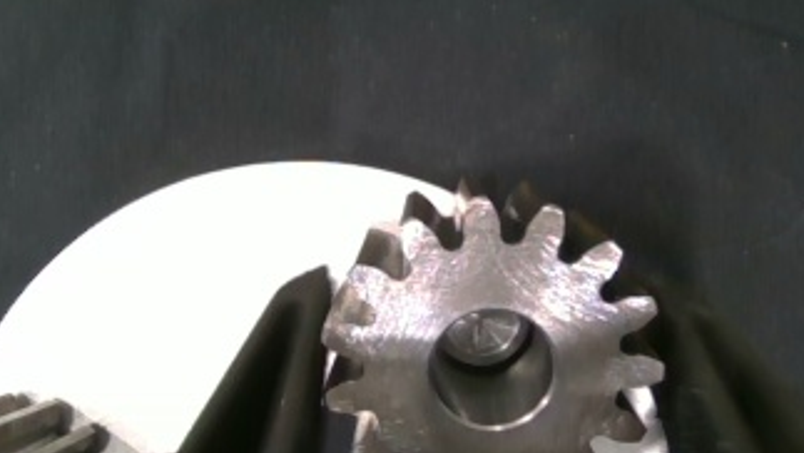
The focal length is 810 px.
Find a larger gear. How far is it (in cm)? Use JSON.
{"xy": [516, 384], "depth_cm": 10.9}
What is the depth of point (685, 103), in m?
0.150
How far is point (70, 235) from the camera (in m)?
0.156
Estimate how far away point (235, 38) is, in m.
0.152
